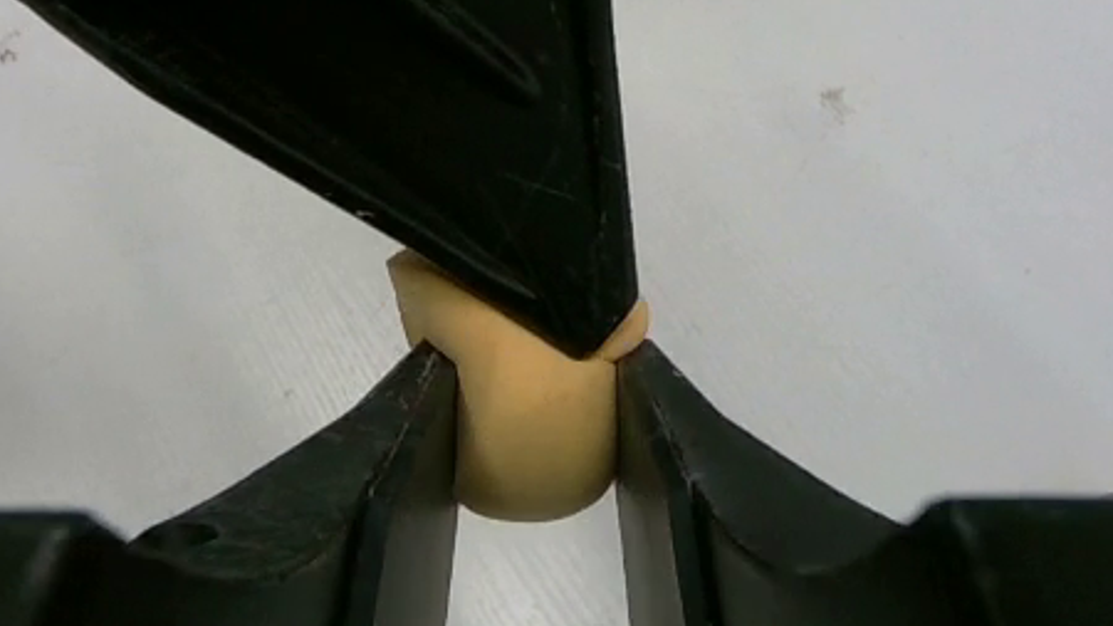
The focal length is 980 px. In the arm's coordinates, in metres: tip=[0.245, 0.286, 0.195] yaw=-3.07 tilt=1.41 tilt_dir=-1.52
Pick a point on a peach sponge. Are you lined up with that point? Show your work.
Peach sponge: at (533, 434)
Spot straight below the gripper: (535, 355)
Error right in the image ≈ -0.002 m
Error up in the image ≈ -0.017 m
Image right, in the arm's axes = (cos(yaw), sin(yaw)) = (cos(-3.07), sin(-3.07)) = (-0.997, -0.072)
Image up, in the arm's axes = (-sin(yaw), cos(yaw)) = (0.072, -0.997)
Move = error right * image right + error up * image up = -0.002 * (-0.997, -0.072) + (-0.017) * (0.072, -0.997) = (0.001, 0.017) m
Goal = tip + move = (0.245, 0.286) + (0.001, 0.017) = (0.246, 0.303) m
Length of the move = sqrt(0.001^2 + 0.017^2) = 0.017 m
Lined up (within 0.02 m)? 0.017 < 0.02, so yes
